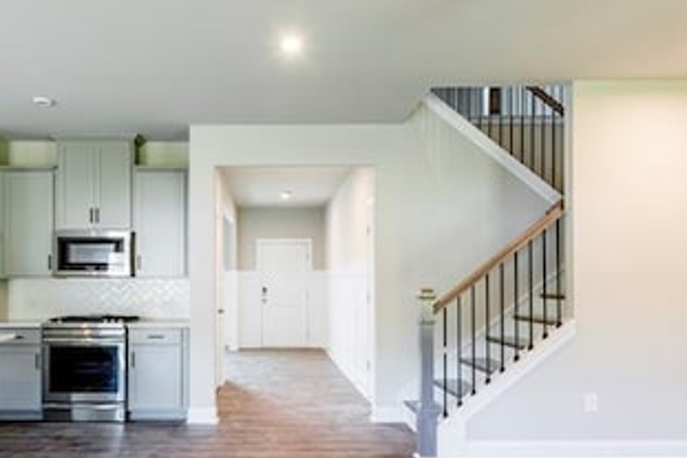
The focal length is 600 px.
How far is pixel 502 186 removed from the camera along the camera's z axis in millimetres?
5415

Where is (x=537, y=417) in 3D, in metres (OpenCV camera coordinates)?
(1.33, 1.32, 4.19)

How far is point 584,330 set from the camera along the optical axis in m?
4.26

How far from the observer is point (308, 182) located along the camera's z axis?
7962mm

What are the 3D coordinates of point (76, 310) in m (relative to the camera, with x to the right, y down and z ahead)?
(-2.57, 0.80, 5.53)

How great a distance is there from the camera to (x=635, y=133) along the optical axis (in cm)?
443

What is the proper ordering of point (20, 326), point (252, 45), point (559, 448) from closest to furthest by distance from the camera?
point (252, 45)
point (559, 448)
point (20, 326)

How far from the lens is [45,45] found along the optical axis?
3.41 meters

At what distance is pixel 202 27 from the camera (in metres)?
3.25

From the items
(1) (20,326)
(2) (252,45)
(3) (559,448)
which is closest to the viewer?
(2) (252,45)

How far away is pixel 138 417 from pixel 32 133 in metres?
2.71

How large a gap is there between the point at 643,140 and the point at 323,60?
91.8 inches

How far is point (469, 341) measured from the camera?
206 inches

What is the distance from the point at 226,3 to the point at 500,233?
328 centimetres

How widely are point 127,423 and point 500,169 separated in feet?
12.8

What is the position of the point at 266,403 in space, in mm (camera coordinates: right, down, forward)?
(-786, 1758, 5828)

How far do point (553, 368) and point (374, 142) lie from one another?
2352 millimetres

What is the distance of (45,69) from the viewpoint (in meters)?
3.77

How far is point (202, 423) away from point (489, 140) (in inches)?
136

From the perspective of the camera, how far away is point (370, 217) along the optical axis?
5996 mm

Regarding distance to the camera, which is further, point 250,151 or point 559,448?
point 250,151

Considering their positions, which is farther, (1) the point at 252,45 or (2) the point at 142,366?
(2) the point at 142,366

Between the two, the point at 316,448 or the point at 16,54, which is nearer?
the point at 16,54
